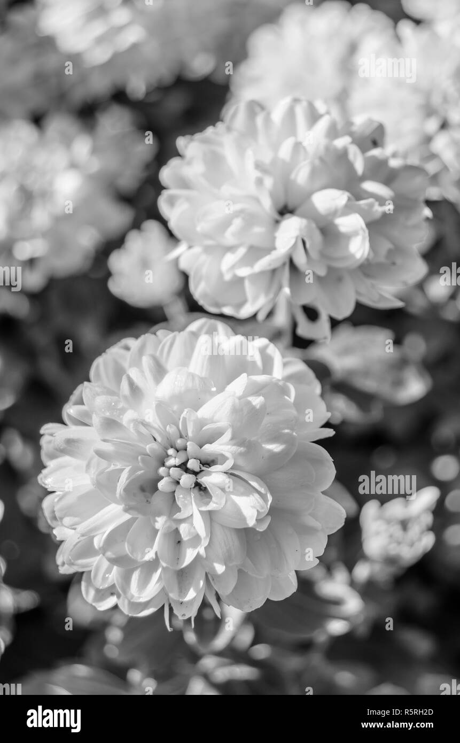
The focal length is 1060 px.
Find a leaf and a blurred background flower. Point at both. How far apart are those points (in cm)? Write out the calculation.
Leaf: pixel (368, 371), depth ≈ 31.5 cm
Blurred background flower: pixel (146, 268), depth ≈ 33.4 cm
Difference across the image ≈ 7.5 cm
Depth difference = 33.4 - 31.5 = 1.9 cm
Distance = √(difference across the image² + depth difference²) = √(7.5² + 1.9²) = 7.7 cm
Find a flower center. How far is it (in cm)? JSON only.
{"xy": [180, 463], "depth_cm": 23.6}
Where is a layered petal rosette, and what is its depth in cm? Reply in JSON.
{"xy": [189, 473], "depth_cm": 23.7}
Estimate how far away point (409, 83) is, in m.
0.301
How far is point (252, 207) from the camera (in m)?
0.255
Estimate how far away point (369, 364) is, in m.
0.316
